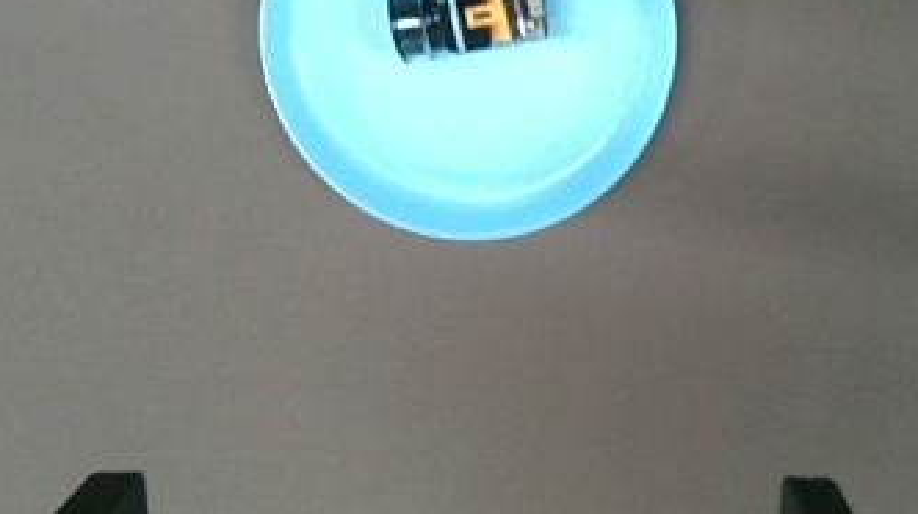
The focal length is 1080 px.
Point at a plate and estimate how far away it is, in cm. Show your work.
Position in the image: (468, 169)
Edge pixels: (258, 33), (678, 33)
Span in the image = 678 - 258 = 420 px
Real span ~ 18.7 cm
Distance = focal length * real span / span in the image = 1080 * 18.7 / 420 = 48.1 cm
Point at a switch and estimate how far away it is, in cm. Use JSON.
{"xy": [468, 15], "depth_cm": 45.8}
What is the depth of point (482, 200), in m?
0.51
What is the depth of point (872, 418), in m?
0.53
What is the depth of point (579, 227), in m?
0.52
